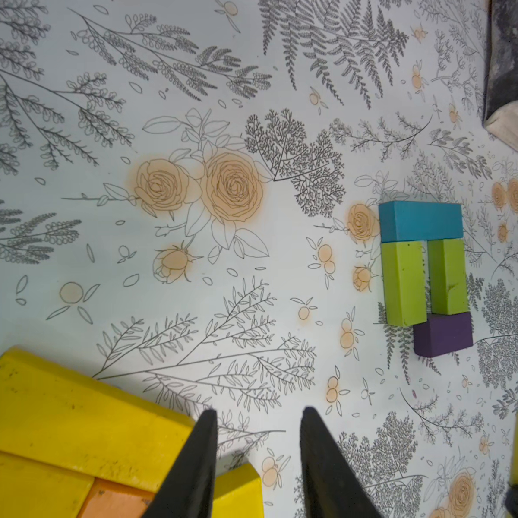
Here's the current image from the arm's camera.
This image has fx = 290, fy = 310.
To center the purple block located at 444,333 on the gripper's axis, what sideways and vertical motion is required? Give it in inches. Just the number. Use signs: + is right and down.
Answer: 6.1, 2.8
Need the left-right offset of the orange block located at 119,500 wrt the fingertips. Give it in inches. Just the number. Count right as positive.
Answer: -2.3
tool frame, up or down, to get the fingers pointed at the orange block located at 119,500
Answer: down
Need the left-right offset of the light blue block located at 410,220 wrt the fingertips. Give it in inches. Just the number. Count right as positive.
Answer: 4.7
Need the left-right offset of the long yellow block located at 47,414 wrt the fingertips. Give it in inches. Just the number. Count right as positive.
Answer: -3.3
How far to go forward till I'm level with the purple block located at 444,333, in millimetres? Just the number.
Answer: 124
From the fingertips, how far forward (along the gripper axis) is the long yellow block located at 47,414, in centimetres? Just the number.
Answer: 1.5
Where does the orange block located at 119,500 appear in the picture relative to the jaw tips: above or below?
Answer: below
